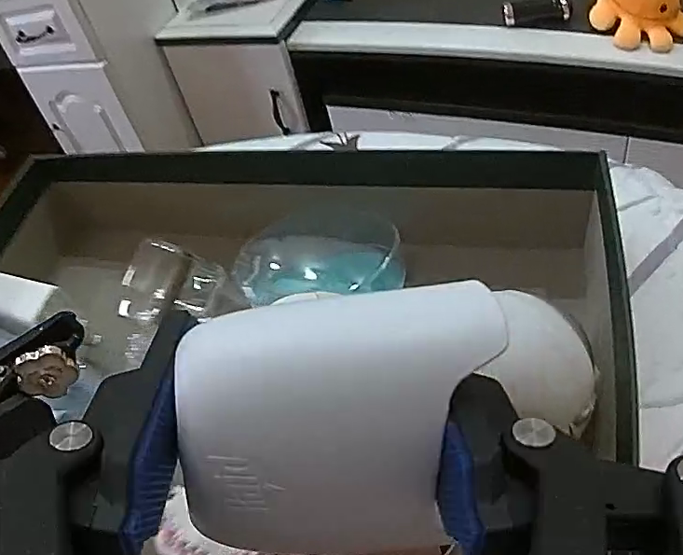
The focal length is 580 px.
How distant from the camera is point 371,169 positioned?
0.758 ft

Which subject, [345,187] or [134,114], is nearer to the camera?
[345,187]

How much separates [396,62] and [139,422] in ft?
3.216

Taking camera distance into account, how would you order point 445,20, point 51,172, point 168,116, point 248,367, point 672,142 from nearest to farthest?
point 248,367 → point 51,172 → point 672,142 → point 445,20 → point 168,116

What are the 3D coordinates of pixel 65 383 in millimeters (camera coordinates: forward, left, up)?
(130, 67, -29)

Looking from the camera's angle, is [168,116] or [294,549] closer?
[294,549]

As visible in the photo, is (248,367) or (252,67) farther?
(252,67)

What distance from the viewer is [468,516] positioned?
0.076m

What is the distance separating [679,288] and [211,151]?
0.213m

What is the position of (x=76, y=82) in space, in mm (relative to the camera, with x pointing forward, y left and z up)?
(1035, 540, 385)

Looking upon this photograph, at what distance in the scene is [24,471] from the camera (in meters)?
0.069

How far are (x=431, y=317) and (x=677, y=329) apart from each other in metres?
0.167

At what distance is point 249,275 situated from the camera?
0.228m

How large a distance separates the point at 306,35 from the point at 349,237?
892 millimetres

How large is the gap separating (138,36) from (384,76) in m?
0.508

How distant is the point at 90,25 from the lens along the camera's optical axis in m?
0.922

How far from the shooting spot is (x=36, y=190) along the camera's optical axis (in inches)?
10.75

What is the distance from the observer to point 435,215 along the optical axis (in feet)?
0.788

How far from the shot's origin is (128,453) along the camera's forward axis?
0.078 m

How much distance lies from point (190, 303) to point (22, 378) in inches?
4.05

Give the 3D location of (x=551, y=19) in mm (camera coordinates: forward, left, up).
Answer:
(890, -379, 437)

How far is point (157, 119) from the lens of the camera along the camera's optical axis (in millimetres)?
1163

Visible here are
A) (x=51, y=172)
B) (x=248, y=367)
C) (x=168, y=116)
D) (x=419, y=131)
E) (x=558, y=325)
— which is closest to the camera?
(x=248, y=367)
